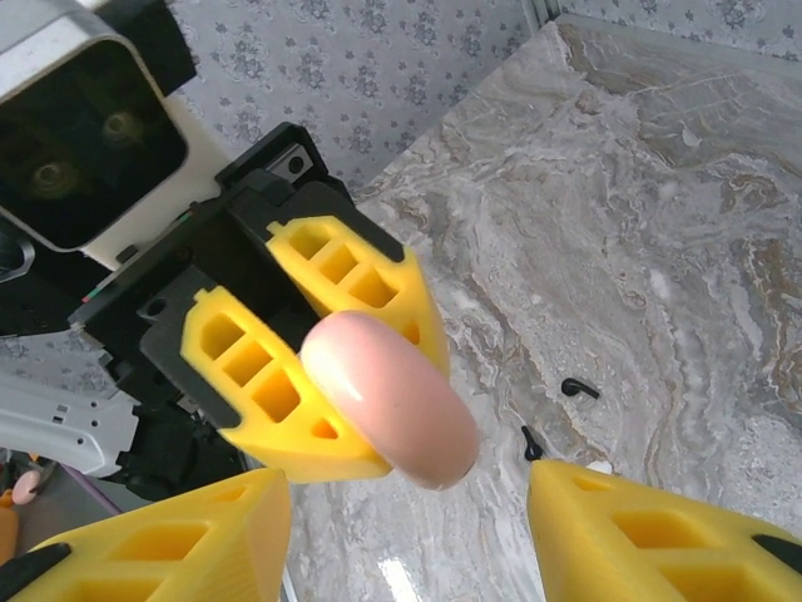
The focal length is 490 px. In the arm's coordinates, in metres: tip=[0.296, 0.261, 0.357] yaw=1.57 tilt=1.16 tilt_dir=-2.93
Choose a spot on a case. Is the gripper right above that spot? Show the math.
Case: at (391, 399)
Going straight down, the gripper lands at: (421, 494)
Offset right in the image ≈ 0.000 m
Offset up in the image ≈ 0.015 m
Image right, in the arm's axes = (cos(yaw), sin(yaw)) = (cos(1.57), sin(1.57)) = (0.001, 1.000)
Image up, in the arm's axes = (-sin(yaw), cos(yaw)) = (-1.000, 0.001)
Move = offset right * image right + offset up * image up = 0.000 * (0.001, 1.000) + 0.015 * (-1.000, 0.001) = (-0.015, 0.000) m
Goal = tip + move = (0.296, 0.261) + (-0.015, 0.000) = (0.281, 0.261) m
Length of the move = sqrt((-0.015)^2 + 0.000^2) = 0.015 m
Lined up (within 0.02 m)? 0.015 < 0.02, so yes
